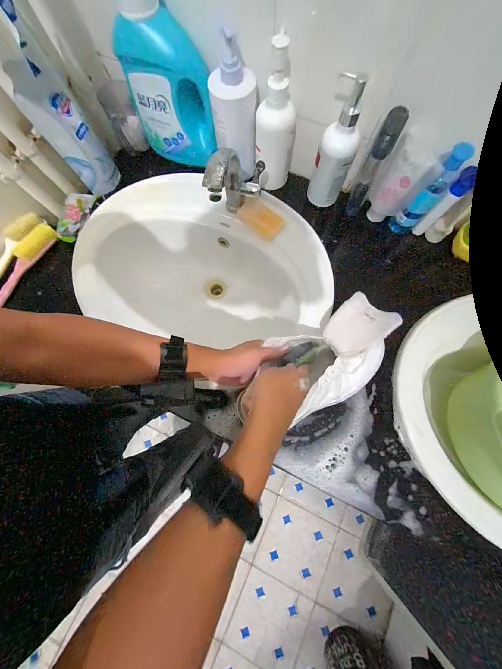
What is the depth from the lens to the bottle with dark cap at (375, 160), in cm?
43.3
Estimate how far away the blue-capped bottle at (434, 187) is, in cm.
41.3
